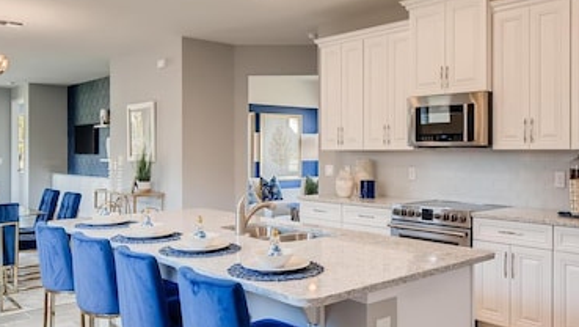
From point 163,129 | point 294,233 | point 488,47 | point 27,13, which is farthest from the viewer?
point 163,129

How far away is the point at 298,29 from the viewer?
6.31 m

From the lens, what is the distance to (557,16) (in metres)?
3.81

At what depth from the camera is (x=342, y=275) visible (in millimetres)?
2039

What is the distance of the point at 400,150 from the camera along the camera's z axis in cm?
504

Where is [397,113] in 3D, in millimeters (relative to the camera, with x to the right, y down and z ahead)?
(925, -417, 4924)

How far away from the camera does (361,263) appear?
2258mm

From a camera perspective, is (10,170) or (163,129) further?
(10,170)

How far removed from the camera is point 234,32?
21.3 ft

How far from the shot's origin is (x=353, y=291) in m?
1.84

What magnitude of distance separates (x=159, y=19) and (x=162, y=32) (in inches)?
23.8

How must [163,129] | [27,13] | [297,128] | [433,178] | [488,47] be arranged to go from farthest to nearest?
[297,128]
[163,129]
[27,13]
[433,178]
[488,47]

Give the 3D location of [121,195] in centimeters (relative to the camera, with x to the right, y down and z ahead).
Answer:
(-209, 41, 744)

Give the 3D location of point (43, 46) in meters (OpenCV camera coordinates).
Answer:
(-3.07, -1.45, 7.67)

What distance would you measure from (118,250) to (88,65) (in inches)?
292

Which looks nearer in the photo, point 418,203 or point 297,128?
point 418,203

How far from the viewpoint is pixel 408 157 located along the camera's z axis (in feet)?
17.1

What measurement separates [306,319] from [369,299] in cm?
36

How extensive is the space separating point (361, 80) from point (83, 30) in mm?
3256

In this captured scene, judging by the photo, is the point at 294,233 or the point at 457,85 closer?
the point at 294,233

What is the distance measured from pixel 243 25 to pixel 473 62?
9.03 feet

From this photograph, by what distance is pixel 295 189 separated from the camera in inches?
463

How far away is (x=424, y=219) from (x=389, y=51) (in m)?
1.57
